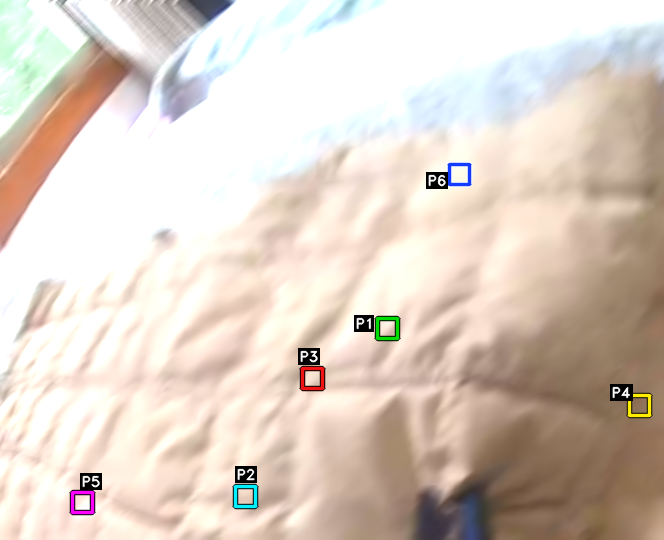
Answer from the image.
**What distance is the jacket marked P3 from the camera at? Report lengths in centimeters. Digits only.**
17.9

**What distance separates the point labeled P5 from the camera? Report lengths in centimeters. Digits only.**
23.7

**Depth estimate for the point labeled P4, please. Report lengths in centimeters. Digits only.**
12.1

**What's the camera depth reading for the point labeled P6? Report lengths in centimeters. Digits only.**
19.2

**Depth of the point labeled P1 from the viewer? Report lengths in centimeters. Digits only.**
16.4

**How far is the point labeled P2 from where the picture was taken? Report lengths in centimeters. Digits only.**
17.2

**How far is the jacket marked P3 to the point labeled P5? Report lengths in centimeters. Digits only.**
15.1

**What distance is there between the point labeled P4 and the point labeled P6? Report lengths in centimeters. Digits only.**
10.3

